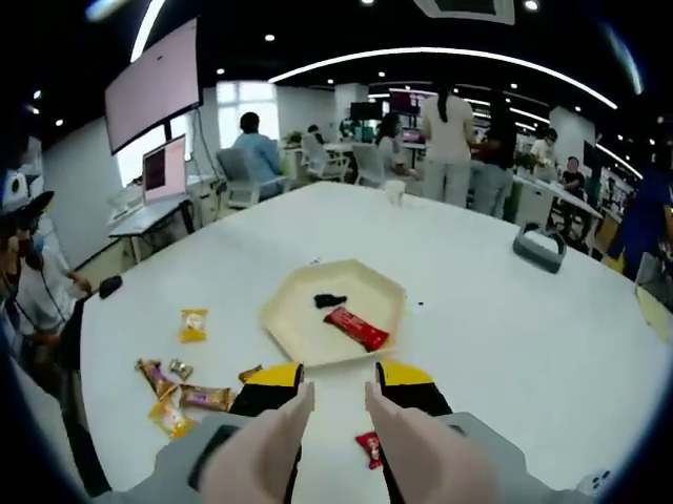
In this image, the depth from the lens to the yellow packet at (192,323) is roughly 29.5 centimeters.
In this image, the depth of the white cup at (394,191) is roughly 73.3 centimeters.
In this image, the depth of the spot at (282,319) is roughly 32.4 centimeters.
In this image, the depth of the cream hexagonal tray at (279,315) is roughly 32.8 centimeters.
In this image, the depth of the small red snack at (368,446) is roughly 16.4 centimeters.
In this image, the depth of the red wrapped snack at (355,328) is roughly 29.1 centimeters.
